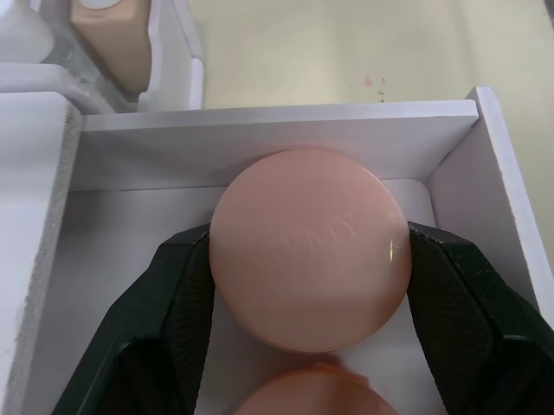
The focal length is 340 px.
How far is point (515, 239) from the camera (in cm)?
7.3
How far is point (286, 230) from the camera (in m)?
0.09
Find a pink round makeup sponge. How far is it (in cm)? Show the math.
Pixel: (310, 257)
Edges: (310, 150), (310, 352)
Span in pixels = 352 − 150 = 202 px
Physical span ≈ 5.4 cm
Depth = focal length × physical span / span in pixels = 340 × 5.4 / 202 = 9.1 cm
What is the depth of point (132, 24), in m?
0.16
